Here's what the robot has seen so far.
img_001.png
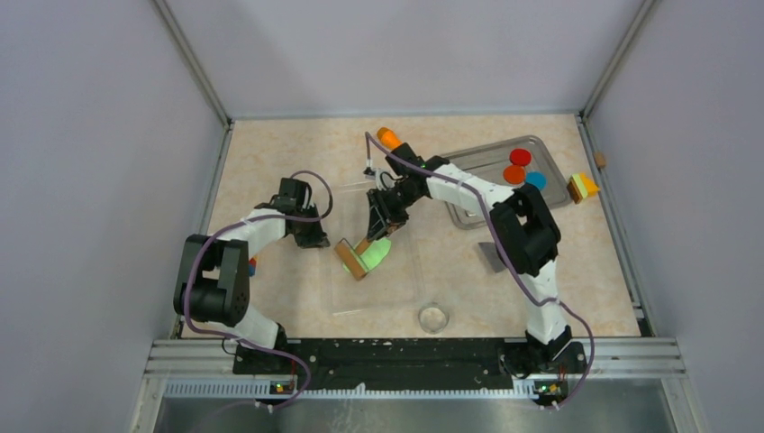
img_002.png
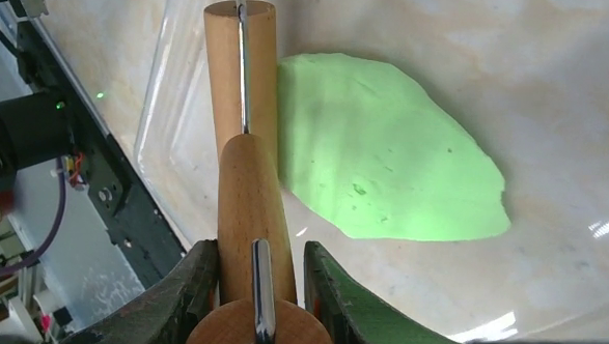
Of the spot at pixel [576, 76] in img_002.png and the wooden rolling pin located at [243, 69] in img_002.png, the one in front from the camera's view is the spot at pixel [576, 76] in img_002.png.
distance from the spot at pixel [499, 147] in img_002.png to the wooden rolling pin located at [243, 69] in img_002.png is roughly 0.101 m
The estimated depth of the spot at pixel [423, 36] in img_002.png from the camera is 0.168 m.
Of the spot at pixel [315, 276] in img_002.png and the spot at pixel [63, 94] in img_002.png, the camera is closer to the spot at pixel [315, 276] in img_002.png.
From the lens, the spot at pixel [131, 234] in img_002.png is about 0.422 m away.
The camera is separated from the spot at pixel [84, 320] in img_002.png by 0.690 m.
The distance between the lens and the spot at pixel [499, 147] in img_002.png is 0.164 m.
